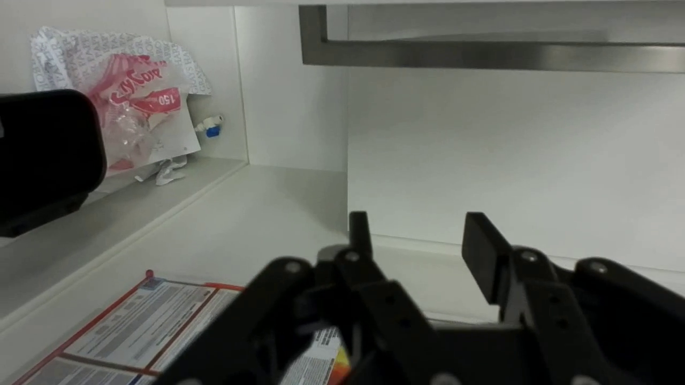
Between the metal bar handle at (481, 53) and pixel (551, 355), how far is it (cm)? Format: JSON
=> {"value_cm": 15.5}
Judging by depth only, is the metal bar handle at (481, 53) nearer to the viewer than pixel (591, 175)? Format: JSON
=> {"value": true}
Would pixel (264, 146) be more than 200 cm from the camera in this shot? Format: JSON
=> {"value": false}
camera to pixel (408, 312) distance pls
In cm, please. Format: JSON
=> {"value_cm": 9.2}
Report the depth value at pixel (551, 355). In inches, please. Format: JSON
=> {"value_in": 3.0}
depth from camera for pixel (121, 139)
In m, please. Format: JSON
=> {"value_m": 0.581}
